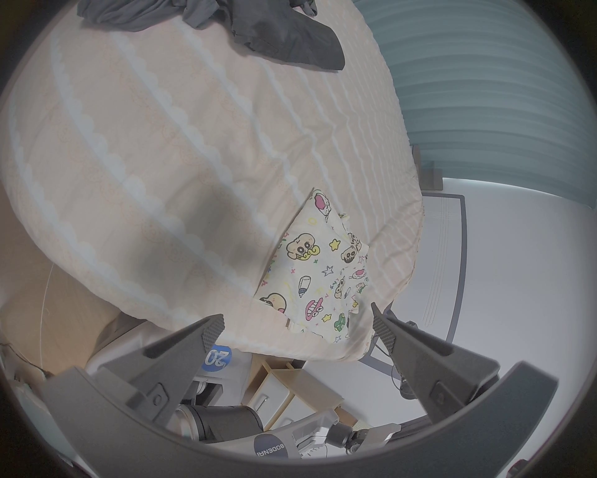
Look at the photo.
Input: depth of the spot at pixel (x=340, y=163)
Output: 31.4cm.
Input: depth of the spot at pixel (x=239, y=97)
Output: 15.2cm.
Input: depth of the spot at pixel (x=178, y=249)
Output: 13.8cm.
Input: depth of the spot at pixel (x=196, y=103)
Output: 12.2cm.
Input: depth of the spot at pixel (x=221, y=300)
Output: 18.0cm.
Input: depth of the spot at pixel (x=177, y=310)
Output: 14.5cm.
